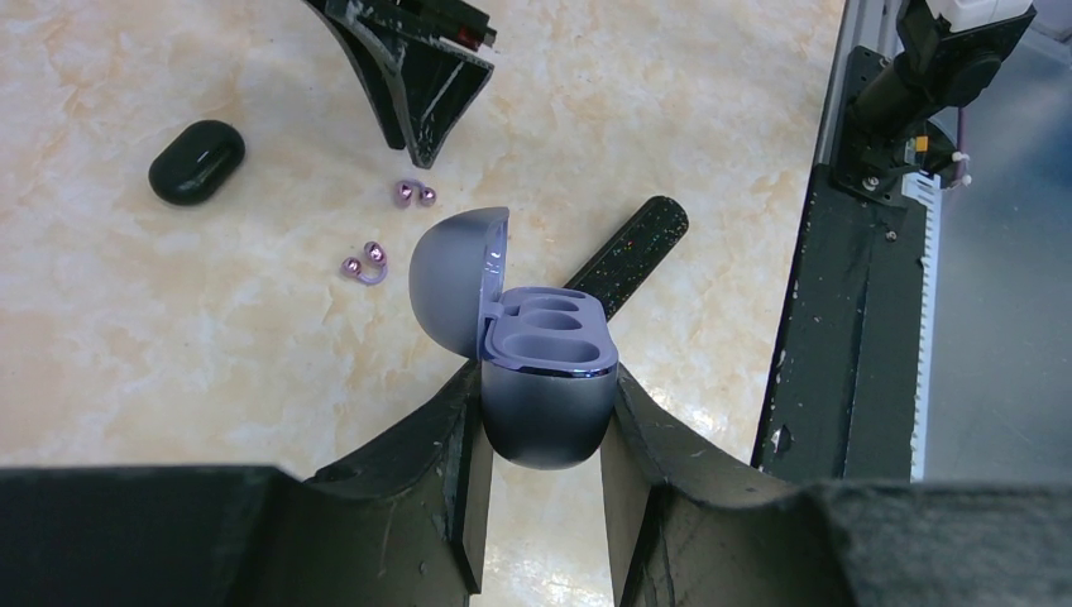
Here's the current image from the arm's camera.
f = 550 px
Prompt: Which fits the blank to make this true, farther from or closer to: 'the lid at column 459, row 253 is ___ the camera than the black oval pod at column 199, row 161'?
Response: closer to

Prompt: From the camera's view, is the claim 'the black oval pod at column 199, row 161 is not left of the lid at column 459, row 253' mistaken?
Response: yes

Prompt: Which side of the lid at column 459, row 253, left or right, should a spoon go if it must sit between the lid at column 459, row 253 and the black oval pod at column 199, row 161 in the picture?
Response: left

